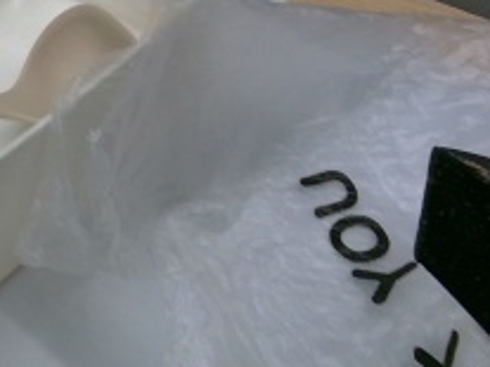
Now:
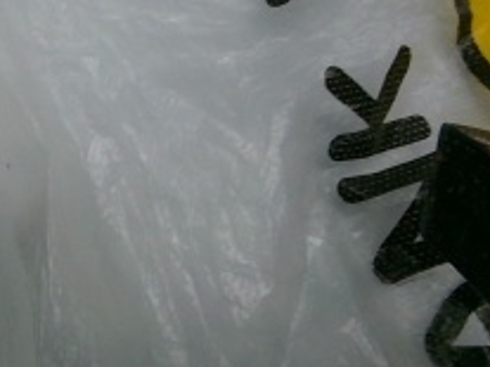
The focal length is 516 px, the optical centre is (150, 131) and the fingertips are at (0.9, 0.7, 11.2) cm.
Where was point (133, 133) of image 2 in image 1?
out of view
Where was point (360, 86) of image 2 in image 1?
[433, 356]
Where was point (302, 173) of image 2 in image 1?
out of view
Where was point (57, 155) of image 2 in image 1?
out of view
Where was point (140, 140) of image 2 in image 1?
out of view
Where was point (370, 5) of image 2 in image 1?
[432, 304]
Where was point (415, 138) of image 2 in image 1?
out of view
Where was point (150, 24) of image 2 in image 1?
[308, 313]
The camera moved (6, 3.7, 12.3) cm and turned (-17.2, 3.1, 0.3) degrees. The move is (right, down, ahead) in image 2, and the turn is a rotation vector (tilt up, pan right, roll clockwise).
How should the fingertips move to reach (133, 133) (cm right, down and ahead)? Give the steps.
In image 1: out of view, so can't triangulate
Estimated depth: about 12.0 cm
Right of the camera = (x - centre x) * depth / focal length = (133 - 150) * 12.0 / 516 = -0.4 cm
Down from the camera = (y - centre y) * depth / focal length = (133 - 131) * 12.0 / 516 = 0.0 cm
From the fingertips = (right, down, depth) - fingertips = (-0.4, 0.0, 12.0) - (0.9, 0.7, 11.2) = (-1.3, -0.7, 0.8) cm
Between the fingers? maybe
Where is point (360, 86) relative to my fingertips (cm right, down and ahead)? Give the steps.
In image 1: (433, 356)
Lens distortion: small
Corrected for the turn = (433, 356) rotated by (17.2, -3.1, -0.3) degrees = (379, 184)
Parallax in y = 184 - 86 = 98 px
Pixels from centre = 184 - 131 = 53 px
Depth = (focal length * move down - pixels from centre * move ahead) / parallax = (516 * 3.7 - 53 * 12.3) / 98 = (1909.2 - 651.9) / 98 = 1257.3 / 98 = 12.8 cm
Right of the camera = (x - centre x) * depth / focal length = (360 - 150) * 12.8 / 516 = 5.2 cm
Down from the camera = (y - centre y) * depth / focal length = (86 - 131) * 12.8 / 516 = -1.1 cm
From the fingertips = (right, down, depth) - fingertips = (5.2, -1.1, 12.8) - (0.9, 0.7, 11.2) = (4.3, -1.8, 1.6) cm
Between the fingers? no
